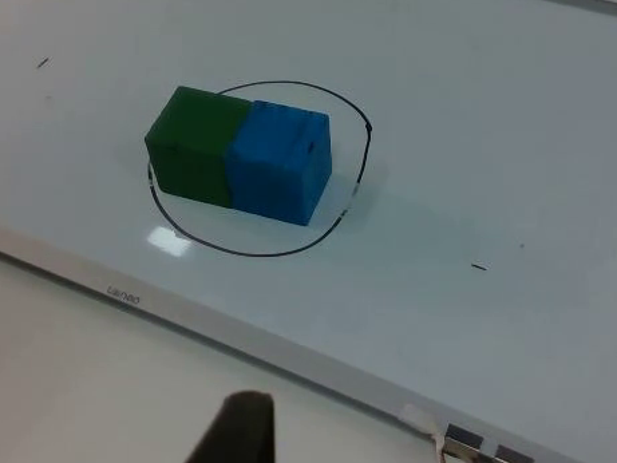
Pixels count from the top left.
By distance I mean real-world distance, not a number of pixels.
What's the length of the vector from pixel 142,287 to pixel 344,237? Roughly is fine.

0.12m

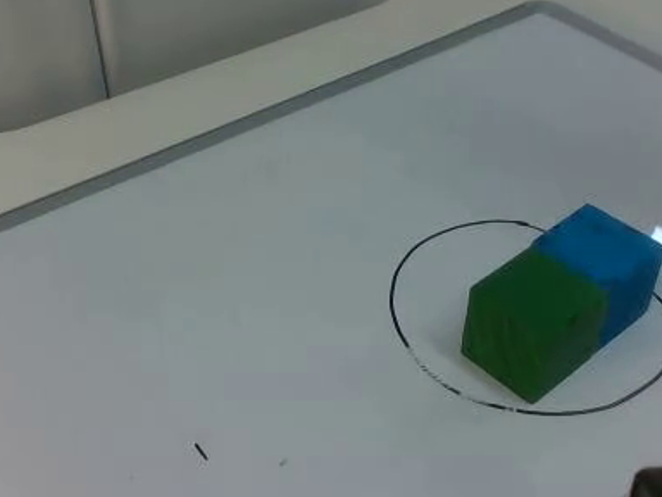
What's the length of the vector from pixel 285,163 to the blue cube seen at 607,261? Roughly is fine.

0.24m

